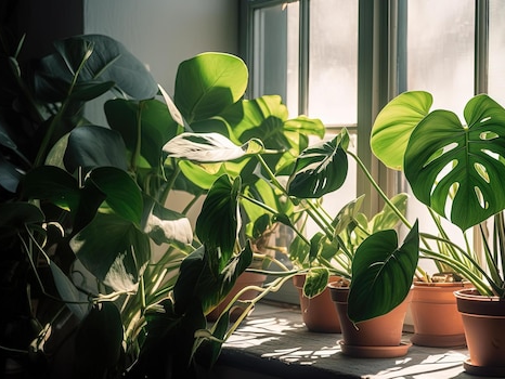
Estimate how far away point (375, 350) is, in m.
1.509
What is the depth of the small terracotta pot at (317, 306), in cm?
177.0
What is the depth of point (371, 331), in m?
1.516
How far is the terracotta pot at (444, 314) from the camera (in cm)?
159.5
